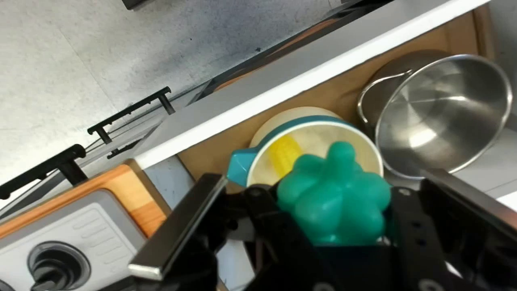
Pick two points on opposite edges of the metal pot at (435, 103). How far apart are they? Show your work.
Real span ≈ 12.3 cm
Opposite edges: (411, 52), (467, 164)
Span in the image = √((467 − 411)² + (164 − 52)²) = 125 px
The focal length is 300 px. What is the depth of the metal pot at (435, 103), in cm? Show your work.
Depth = focal length × real span ÷ span in the image = 300 × 12.3 ÷ 125 = 29.5 cm
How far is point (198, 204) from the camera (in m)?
0.114
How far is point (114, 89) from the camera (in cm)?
76.7
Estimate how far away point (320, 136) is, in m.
0.305
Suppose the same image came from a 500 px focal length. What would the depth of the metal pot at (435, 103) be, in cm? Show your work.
Depth = focal length × real span ÷ span in the image = 500 × 12.3 ÷ 125 = 49.2 cm
